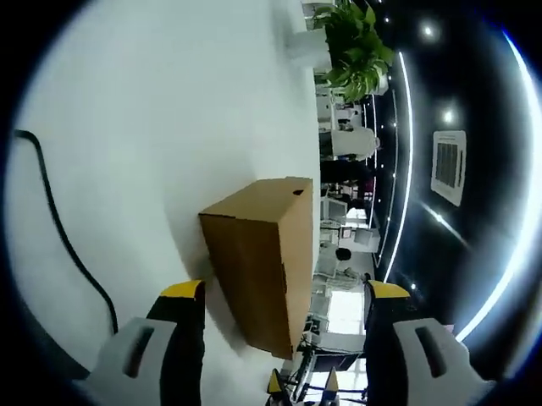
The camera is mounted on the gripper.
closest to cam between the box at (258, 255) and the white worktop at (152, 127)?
the white worktop
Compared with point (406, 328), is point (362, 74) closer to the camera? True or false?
false
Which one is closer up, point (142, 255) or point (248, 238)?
point (142, 255)
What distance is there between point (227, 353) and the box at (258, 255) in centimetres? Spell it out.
twenty-one centimetres
